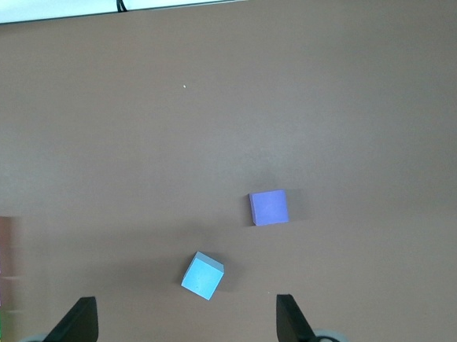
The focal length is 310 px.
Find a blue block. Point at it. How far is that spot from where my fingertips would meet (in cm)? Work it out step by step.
Where the fingertips would meet: pixel (187, 300), depth ~ 16.4 cm
Blue block: pixel (204, 274), depth ~ 56.3 cm
Ahead = object depth - fingertip depth = 56.3 - 16.4 = 39.9 cm
Right of the fingertips ~ 0.5 cm
Down from the fingertips ~ 9.7 cm
Total distance = sqrt(ahead**2 + right**2 + down**2) = sqrt(39.9**2 + 0.5**2 + 9.7**2) = 41.1 cm
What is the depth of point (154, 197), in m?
0.62
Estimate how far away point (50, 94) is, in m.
0.63
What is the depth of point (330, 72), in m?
0.61
